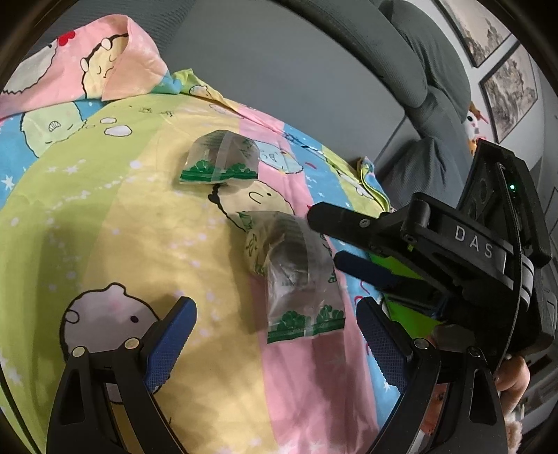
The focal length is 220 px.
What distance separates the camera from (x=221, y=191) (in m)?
0.21

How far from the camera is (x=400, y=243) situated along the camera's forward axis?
0.316 ft

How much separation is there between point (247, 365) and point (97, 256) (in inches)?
4.79

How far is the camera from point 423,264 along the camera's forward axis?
3.74 inches

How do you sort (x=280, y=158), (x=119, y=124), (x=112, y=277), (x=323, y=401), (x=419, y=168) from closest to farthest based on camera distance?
(x=112, y=277)
(x=323, y=401)
(x=119, y=124)
(x=280, y=158)
(x=419, y=168)

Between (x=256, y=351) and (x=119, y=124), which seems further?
(x=119, y=124)

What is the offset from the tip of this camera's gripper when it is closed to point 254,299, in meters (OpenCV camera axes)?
(-0.016, 0.011, 0.026)

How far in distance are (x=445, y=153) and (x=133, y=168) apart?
817 mm

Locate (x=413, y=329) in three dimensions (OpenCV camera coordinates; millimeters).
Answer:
(170, 112, 210)

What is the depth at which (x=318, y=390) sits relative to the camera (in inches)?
5.17

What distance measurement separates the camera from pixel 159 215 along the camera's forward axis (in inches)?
5.99

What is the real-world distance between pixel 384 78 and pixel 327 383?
0.74 meters

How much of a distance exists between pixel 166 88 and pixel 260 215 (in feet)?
1.25

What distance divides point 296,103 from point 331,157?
0.17 metres

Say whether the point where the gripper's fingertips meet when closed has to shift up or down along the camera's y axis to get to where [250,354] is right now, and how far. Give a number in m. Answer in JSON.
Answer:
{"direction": "down", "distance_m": 0.042}

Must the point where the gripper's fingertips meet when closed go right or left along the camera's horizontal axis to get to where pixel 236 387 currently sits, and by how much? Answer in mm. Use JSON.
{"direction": "left", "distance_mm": 24}

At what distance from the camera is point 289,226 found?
0.480 ft

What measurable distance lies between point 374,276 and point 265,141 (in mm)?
315

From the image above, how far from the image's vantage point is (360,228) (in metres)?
0.11

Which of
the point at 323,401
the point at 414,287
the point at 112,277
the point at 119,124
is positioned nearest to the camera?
the point at 112,277

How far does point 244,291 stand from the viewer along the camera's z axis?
15.7cm

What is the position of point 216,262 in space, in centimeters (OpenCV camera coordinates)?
(-4.6, 1.8, 15.9)

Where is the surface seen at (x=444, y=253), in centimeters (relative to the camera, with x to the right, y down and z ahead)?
(7.0, 0.6, 6.9)

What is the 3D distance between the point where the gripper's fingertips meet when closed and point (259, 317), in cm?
3.2

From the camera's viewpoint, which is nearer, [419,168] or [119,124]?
[119,124]

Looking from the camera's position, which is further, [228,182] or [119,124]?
[119,124]

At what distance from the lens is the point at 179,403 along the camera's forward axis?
0.08 metres
